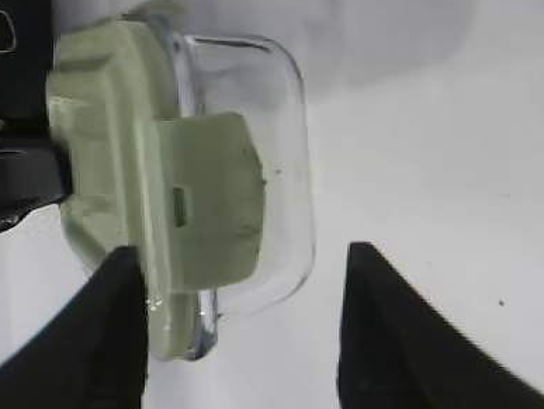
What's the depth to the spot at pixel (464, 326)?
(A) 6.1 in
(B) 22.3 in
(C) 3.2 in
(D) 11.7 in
D
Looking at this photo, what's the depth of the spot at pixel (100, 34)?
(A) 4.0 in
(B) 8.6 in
B
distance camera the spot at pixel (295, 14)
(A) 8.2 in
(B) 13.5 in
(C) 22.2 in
B
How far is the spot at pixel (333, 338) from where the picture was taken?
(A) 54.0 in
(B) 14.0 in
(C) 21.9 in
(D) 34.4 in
B
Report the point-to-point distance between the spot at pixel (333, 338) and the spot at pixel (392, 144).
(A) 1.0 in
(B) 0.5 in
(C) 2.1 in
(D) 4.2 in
D
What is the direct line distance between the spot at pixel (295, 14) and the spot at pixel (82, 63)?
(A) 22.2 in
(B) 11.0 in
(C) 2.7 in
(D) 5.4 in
D
